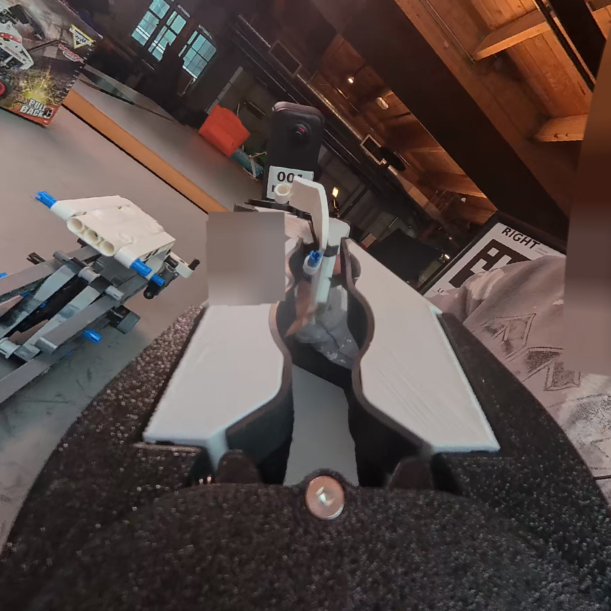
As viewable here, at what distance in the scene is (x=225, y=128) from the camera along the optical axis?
2598 mm

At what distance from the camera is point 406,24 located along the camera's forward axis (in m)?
3.280

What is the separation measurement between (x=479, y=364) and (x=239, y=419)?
0.054 m

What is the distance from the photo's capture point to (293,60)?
4.698 m

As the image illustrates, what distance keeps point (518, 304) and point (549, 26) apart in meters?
3.550

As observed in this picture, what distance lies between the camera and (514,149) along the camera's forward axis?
3708 millimetres

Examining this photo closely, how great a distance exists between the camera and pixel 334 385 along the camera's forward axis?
0.449 m

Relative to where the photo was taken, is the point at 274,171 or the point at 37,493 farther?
the point at 274,171

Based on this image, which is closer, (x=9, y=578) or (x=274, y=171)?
(x=9, y=578)

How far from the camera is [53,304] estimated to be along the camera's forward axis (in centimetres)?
19.4

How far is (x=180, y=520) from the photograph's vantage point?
53 mm

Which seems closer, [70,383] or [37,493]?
[37,493]

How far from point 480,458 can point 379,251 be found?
149.3cm

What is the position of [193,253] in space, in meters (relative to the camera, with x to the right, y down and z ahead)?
(-0.154, -0.075, 0.477)

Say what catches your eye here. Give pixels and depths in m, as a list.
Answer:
- blue pin (314,257): 0.160 m

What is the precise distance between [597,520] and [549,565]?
1.5 centimetres

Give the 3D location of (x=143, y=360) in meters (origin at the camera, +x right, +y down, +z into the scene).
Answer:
(-0.037, 0.012, 0.082)

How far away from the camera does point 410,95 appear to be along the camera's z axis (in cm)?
368.8
